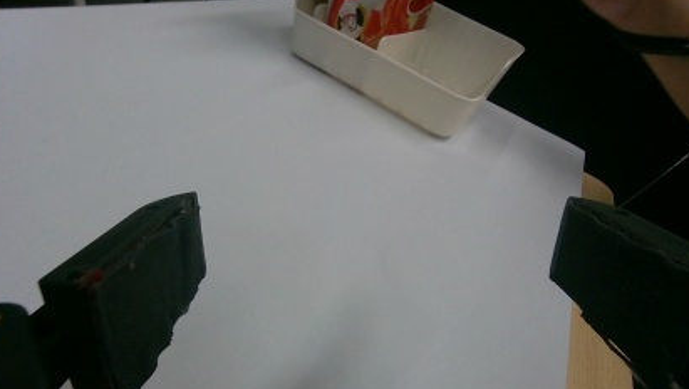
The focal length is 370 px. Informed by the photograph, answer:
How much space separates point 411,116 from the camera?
1.232ft

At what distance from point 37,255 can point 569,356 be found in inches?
11.56

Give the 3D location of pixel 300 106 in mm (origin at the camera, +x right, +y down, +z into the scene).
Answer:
(-40, -82, 339)

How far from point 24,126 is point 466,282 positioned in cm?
29.1

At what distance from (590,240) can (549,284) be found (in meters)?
0.21

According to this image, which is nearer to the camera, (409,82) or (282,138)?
(282,138)

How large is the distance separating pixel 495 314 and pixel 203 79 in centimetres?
29.7

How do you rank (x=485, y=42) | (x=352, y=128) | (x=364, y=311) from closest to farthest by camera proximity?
(x=364, y=311), (x=352, y=128), (x=485, y=42)

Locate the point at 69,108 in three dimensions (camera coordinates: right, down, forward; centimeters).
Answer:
(-18.4, -5.8, 24.2)

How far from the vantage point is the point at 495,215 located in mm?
306

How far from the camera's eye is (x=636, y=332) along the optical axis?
66mm

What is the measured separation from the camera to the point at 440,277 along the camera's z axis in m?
0.23

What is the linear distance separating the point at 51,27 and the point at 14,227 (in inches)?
8.98

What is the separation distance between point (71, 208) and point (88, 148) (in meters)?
0.05

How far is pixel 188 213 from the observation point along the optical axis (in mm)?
81

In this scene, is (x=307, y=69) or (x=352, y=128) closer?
(x=352, y=128)

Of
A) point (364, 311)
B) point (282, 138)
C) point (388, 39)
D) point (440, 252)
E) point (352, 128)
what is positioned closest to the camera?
point (364, 311)

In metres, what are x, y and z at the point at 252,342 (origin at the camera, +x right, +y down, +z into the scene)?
(-0.042, 0.068, 0.165)

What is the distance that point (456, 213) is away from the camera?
11.42 inches

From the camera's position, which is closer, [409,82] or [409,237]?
[409,237]

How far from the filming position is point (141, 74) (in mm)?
298

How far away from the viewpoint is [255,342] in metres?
0.17

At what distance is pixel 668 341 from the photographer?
0.06 meters
